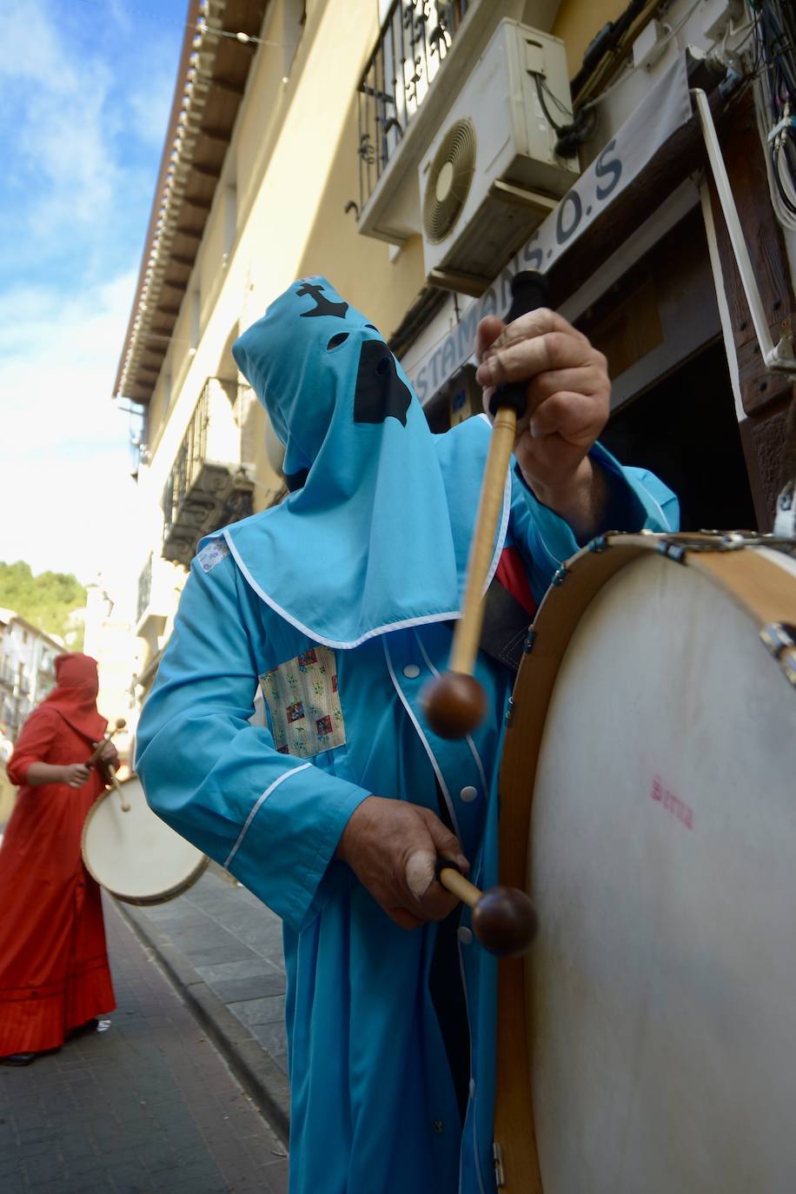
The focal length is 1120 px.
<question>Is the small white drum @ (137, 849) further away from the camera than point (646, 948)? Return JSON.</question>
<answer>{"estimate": true}</answer>
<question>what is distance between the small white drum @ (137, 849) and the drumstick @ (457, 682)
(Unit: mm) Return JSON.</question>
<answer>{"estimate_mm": 2785}</answer>
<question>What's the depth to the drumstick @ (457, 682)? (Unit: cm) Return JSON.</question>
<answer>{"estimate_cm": 85.3}</answer>
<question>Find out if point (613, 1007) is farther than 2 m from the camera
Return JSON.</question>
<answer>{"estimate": false}</answer>
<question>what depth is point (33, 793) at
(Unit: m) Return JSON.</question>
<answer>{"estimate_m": 3.560}</answer>
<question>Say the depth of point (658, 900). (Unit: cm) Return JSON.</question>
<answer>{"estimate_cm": 81.0}</answer>
